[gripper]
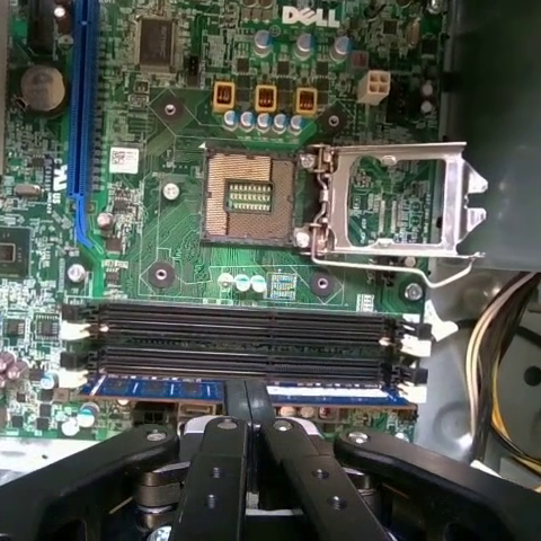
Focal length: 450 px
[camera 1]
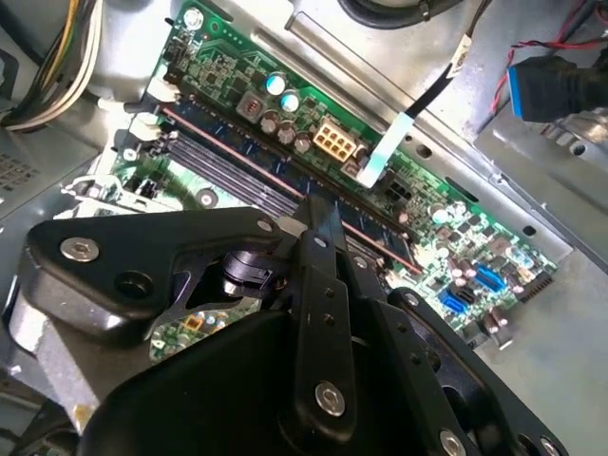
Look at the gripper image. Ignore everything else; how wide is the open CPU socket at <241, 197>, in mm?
Around 39 mm, I'd say.
